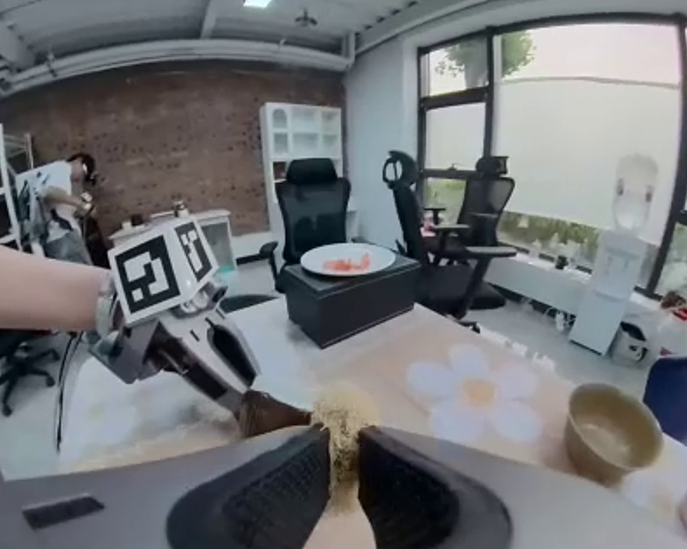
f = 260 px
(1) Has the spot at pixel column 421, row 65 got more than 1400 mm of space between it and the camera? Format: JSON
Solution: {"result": true}
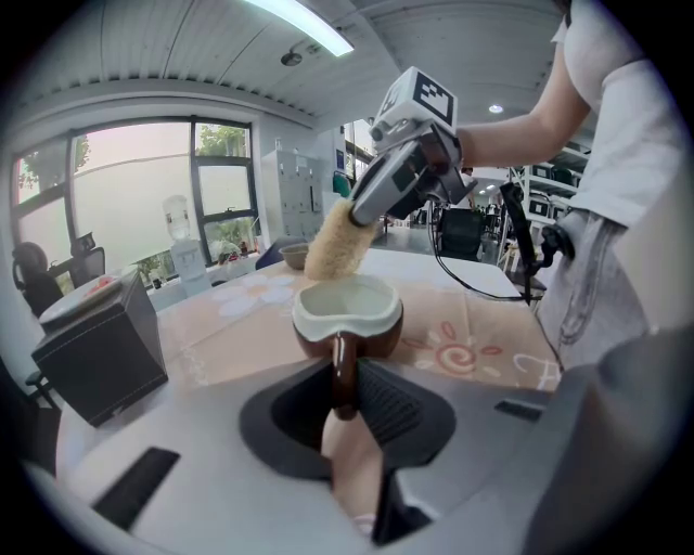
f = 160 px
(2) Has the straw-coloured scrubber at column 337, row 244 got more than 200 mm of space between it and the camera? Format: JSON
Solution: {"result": false}
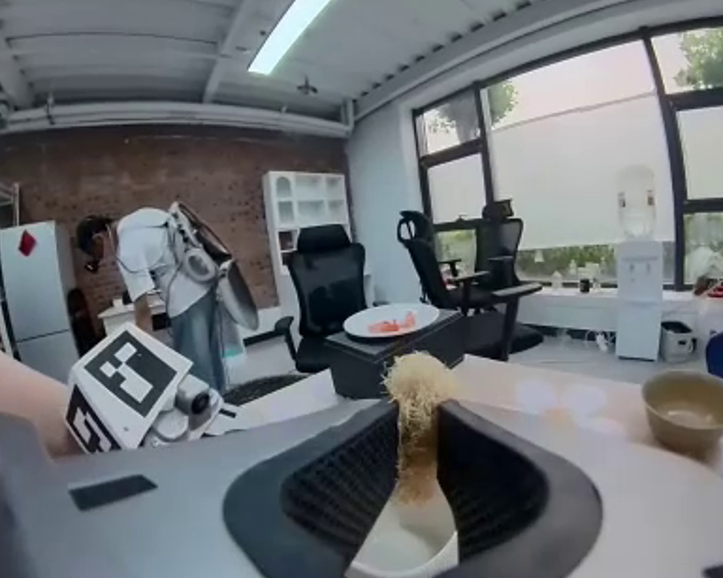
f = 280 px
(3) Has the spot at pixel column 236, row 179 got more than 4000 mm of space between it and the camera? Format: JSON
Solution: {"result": false}
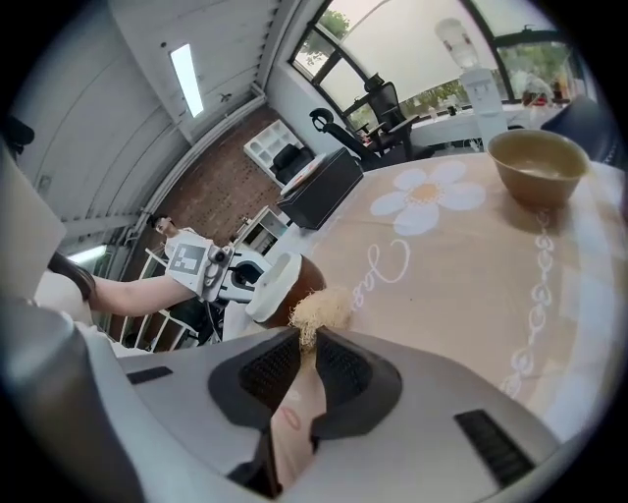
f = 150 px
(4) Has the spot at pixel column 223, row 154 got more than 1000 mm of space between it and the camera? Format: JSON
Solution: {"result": true}
